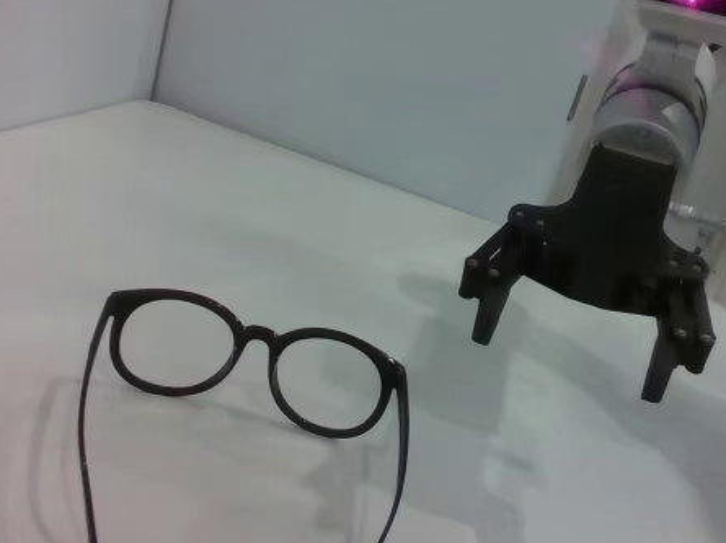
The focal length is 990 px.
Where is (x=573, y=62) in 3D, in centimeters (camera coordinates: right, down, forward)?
(18.4, -18.3, 86.7)

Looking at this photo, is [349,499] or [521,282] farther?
[521,282]

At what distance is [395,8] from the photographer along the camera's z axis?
2.911 feet

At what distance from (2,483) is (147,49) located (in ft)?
2.036

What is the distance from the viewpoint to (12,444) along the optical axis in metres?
0.426

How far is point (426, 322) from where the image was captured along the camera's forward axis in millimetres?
665

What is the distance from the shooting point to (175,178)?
31.29 inches

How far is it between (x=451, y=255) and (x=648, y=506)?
32.6 cm

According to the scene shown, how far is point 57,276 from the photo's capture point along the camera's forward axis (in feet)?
1.905

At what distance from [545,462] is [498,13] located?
18.41 inches

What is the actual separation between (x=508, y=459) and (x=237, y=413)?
0.146 metres

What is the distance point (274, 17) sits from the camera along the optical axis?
92.1cm

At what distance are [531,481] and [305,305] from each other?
0.640 ft

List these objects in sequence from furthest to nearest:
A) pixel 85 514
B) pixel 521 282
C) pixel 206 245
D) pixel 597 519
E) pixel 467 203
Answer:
pixel 467 203 → pixel 521 282 → pixel 206 245 → pixel 597 519 → pixel 85 514

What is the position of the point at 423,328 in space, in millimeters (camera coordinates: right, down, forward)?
(40, 38, 655)

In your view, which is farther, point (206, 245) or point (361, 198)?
point (361, 198)

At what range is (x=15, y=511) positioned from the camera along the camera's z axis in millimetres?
388

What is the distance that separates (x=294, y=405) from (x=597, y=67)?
0.494m

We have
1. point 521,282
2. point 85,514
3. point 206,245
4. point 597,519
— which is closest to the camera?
point 85,514

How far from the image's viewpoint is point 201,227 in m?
0.713

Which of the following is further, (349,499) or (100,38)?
(100,38)

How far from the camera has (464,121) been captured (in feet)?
2.969

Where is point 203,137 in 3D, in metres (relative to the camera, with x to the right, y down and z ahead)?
(-0.148, -0.124, 0.924)
